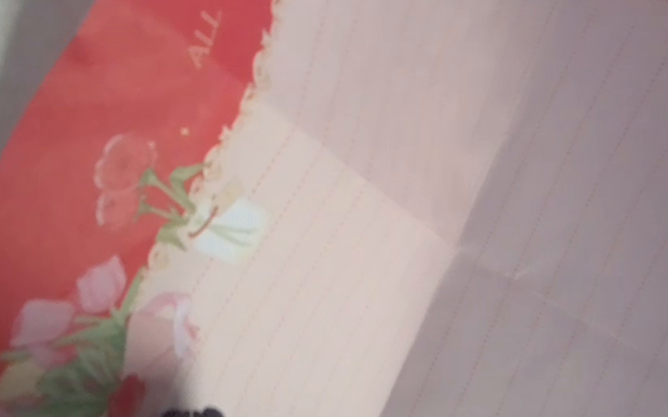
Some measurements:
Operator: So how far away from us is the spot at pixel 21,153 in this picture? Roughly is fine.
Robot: 6 centimetres
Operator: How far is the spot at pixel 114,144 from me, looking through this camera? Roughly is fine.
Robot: 7 centimetres
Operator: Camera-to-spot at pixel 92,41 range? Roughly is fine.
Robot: 6 centimetres
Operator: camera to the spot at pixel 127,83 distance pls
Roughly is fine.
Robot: 7 centimetres
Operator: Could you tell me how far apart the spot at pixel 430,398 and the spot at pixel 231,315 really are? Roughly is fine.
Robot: 8 centimetres
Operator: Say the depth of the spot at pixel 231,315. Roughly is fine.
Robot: 10 centimetres
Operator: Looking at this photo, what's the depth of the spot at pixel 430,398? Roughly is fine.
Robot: 16 centimetres
